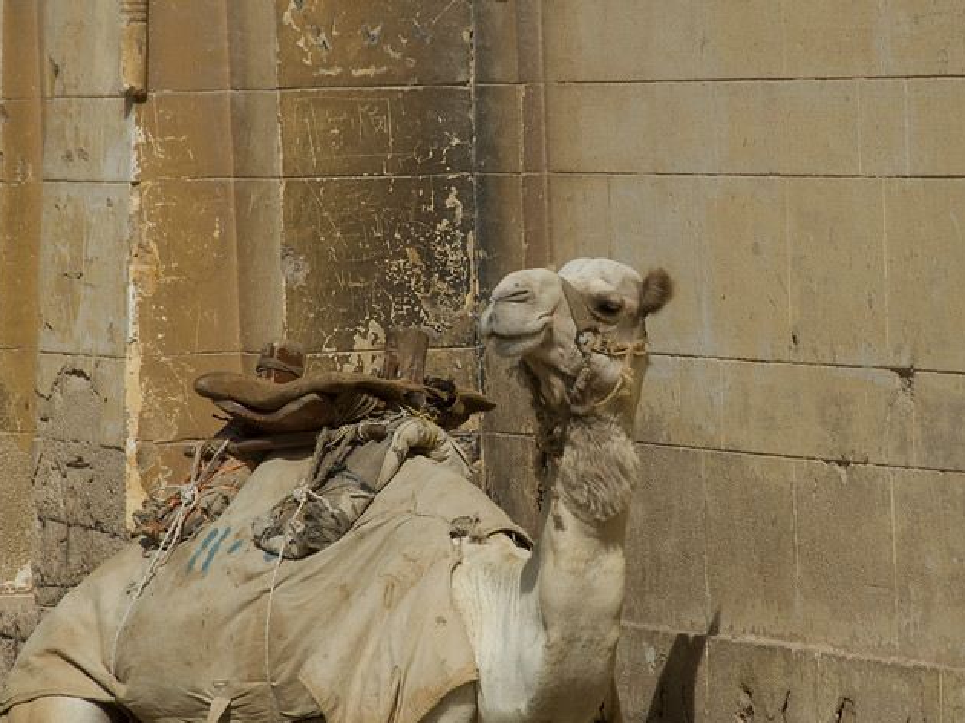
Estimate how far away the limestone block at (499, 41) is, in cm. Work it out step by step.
Opposite edges: (495, 0), (497, 83)
Physical size ≈ 33.4 cm
Size in pixels = sqrt((497 - 495)^2 + (83 - 0)^2) = 83 px
Focal length ≈ 4040 px
Depth = focal length * physical size / size in pixels = 4040 * 33.4 / 83 = 1625.7 cm
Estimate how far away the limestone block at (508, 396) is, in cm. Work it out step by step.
Opposite edges: (490, 348), (491, 431)
Physical size ≈ 33.3 cm
Size in pixels = sqrt((491 - 490)^2 + (431 - 348)^2) = 83 px
Depth = focal length * physical size / size in pixels = 4040 * 33.3 / 83 = 1620.9 cm
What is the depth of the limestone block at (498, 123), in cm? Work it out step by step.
Opposite edges: (499, 84), (498, 172)
Physical size ≈ 35.4 cm
Size in pixels = sqrt((499 - 498)^2 + (172 - 84)^2) = 88 px
Depth = focal length * physical size / size in pixels = 4040 * 35.4 / 88 = 1625.2 cm
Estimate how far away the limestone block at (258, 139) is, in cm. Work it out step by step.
Opposite edges: (254, 91), (256, 177)
Physical size ≈ 34.3 cm
Size in pixels = sqrt((256 - 254)^2 + (177 - 91)^2) = 86 px
Depth = focal length * physical size / size in pixels = 4040 * 34.3 / 86 = 1611.3 cm
